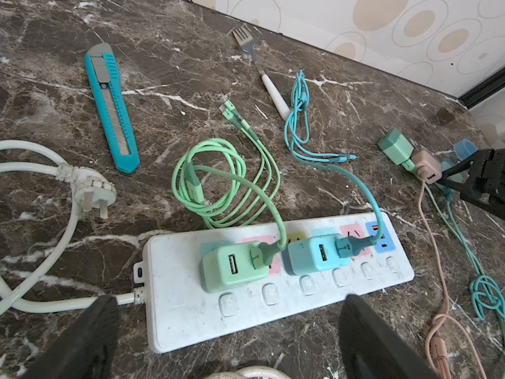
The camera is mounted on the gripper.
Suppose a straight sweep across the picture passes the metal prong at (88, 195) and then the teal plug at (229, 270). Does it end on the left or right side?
right
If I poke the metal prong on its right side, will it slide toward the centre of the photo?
no
